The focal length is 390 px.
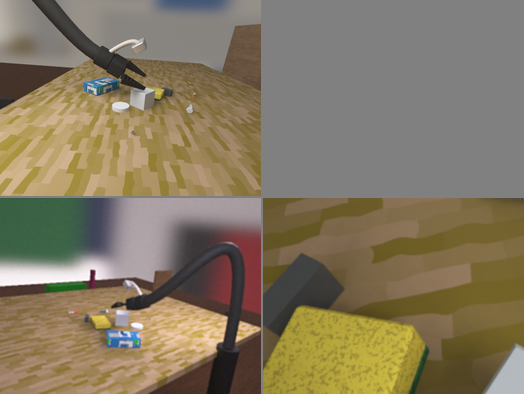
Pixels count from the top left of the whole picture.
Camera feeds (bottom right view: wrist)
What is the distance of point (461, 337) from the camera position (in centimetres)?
20.4

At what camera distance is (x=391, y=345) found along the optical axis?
7.25 inches

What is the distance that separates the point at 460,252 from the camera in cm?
23.3

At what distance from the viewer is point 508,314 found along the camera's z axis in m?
0.20

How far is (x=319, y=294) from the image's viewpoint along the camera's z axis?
236 mm

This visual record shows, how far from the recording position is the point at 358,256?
0.26 m

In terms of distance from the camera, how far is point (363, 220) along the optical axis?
277 mm

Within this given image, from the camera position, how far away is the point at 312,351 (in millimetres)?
198
